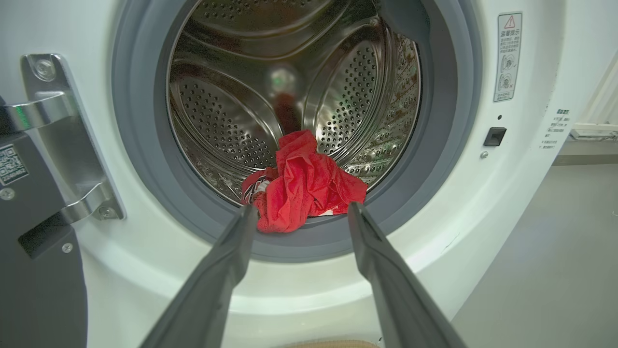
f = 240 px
distance camera the clothes at (304,183)
(in inches) Round it.
13 in
how far away is the drum at (231,121) from the camera in this shot
(in inches) Round it.
19 in
In the actual world, the drum at (231,121) is how far from the clothes at (304,183) (inches)? Round it.
9 in
The spot at (155,42) further away than the spot at (533,143)? (yes/no)
no
Tell me the distance between the camera and the spot at (556,133). (in inches) Round it.
10 in
Is the spot at (440,264) nearer to the point the photo was taken from than the spot at (256,98)? (yes/no)
yes
I wonder if the spot at (434,17) is further away from the camera than the spot at (463,136). (yes/no)
no
